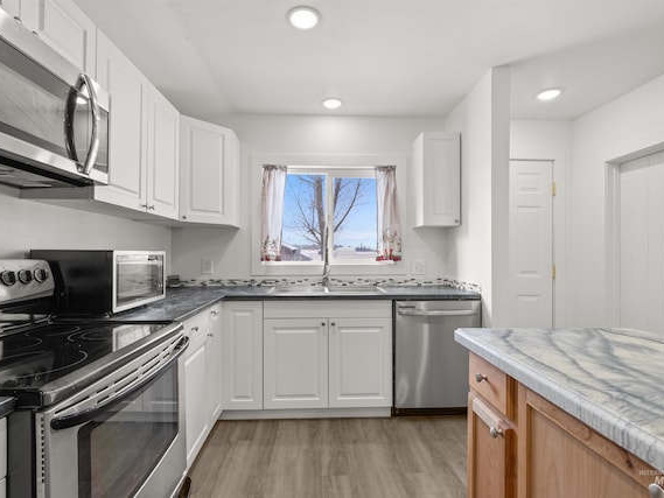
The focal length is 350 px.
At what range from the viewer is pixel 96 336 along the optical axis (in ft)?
4.05

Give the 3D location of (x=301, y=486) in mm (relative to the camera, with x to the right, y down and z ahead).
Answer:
(-156, 1199, 1734)

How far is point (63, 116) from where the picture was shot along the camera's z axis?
1.12 m

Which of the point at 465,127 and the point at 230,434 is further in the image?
the point at 465,127

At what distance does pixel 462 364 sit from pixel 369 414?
29.7 inches

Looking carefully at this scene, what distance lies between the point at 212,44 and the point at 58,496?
7.12 ft

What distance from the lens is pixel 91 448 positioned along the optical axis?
0.90 meters

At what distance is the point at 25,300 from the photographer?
1313 mm

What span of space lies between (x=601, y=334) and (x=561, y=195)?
2550mm

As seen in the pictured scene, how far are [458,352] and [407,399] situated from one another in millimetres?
484

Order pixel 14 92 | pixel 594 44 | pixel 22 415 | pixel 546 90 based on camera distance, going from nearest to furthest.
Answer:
pixel 22 415
pixel 14 92
pixel 594 44
pixel 546 90

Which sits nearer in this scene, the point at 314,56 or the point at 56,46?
the point at 56,46

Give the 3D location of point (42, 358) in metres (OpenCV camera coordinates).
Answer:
(-0.84, 0.32, 0.97)

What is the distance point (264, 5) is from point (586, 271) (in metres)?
3.29

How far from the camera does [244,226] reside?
3.02 m

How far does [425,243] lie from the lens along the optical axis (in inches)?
123

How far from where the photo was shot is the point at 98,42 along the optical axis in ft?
4.86

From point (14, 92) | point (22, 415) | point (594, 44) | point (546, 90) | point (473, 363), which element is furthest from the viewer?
point (546, 90)

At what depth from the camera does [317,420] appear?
7.98ft

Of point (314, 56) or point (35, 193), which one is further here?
point (314, 56)

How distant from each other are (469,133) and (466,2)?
105 centimetres

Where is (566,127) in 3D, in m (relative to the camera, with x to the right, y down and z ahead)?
(2.19, -1.13, 3.29)

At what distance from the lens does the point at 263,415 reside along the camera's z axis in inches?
95.7
